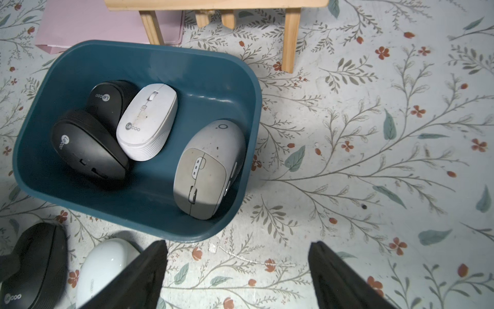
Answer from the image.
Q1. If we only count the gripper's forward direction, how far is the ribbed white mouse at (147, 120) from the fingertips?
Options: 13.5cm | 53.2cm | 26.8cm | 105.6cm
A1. 13.5cm

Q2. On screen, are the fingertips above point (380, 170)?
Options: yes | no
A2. no

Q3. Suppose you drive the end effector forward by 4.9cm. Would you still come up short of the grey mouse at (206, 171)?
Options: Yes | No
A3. Yes

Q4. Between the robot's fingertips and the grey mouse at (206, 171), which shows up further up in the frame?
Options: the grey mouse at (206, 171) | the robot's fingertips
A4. the grey mouse at (206, 171)

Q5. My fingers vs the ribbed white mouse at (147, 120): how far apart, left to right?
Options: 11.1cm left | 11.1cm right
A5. 11.1cm left

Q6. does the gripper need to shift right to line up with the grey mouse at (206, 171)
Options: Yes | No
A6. No

